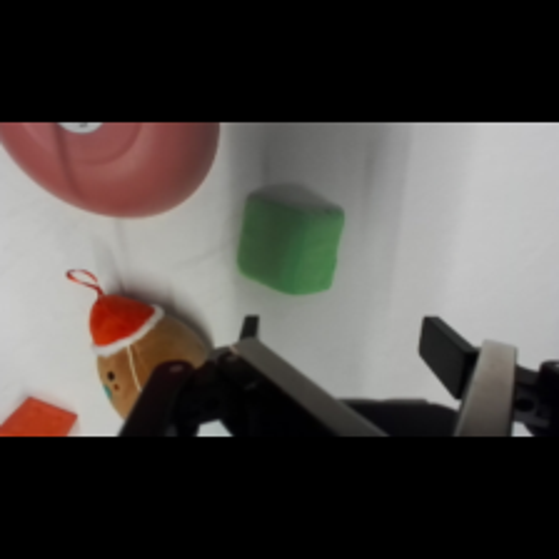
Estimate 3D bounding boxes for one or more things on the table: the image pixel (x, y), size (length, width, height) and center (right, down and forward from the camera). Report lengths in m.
1. gingerbread plush toy: [131, 338]; [0.120, 0.081, 0.078]; [-0.128, 0.039, 0.275] m
2. green cube: [288, 248]; [0.094, 0.080, 0.044]; [0.011, -0.032, 0.284] m

